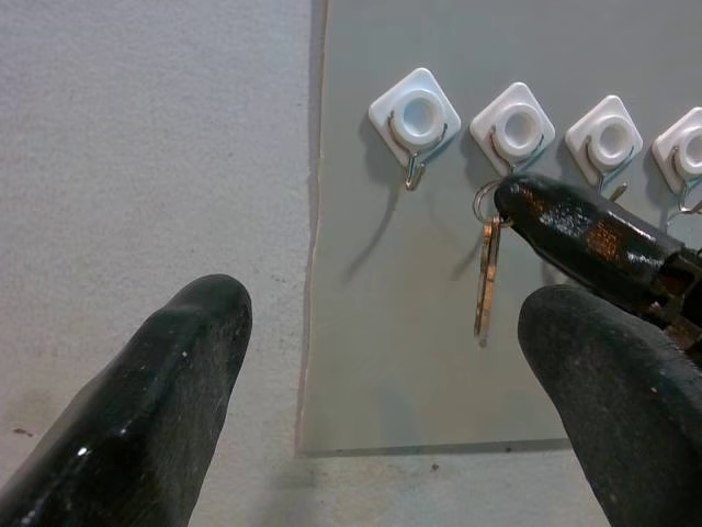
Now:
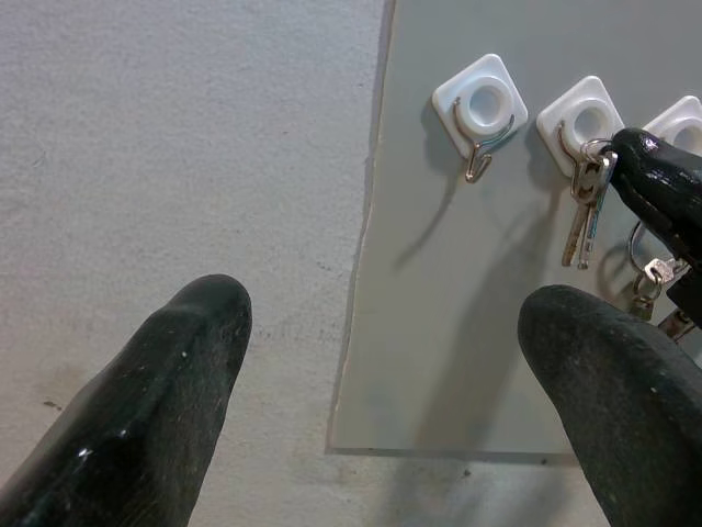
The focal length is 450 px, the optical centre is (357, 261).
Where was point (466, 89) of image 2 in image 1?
[399, 103]
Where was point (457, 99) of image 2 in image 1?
[392, 112]
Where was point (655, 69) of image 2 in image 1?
[577, 73]
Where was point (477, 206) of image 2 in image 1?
[420, 212]
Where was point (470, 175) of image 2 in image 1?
[409, 183]
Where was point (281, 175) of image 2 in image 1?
[229, 195]
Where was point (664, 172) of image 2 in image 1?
moved
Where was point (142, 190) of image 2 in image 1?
[96, 219]
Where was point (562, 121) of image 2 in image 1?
[493, 126]
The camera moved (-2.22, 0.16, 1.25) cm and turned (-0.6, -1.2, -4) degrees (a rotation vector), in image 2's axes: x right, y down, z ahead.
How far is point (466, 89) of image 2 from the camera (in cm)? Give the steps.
Same point in image 1: (399, 103)
Lens distortion: small
Without the rotation = (399, 103) rotated by (0.6, 1.2, 4) degrees = (420, 101)
Parallax in x = 420 - 466 = -46 px
Pixels from centre = 420 - 357 = 63 px
Depth = (focal length · move right - pixels from centre · move ahead) / parallax = (450 · (-2.22) - 63 · 1.25) / (-46) = (-999 - 78.75) / (-46) = -1077.75 / (-46) = 23.4 cm
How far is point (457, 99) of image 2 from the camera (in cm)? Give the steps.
Same point in image 1: (392, 112)
Lens distortion: small
Without the rotation = (392, 112) rotated by (0.6, 1.2, 4) degrees = (412, 110)
Parallax in x = 412 - 457 = -45 px
Pixels from centre = 412 - 357 = 55 px
Depth = (focal length · move right - pixels from centre · move ahead) / parallax = (450 · (-2.22) - 55 · 1.25) / (-45) = (-999 - 68.75) / (-45) = -1067.75 / (-45) = 23.7 cm
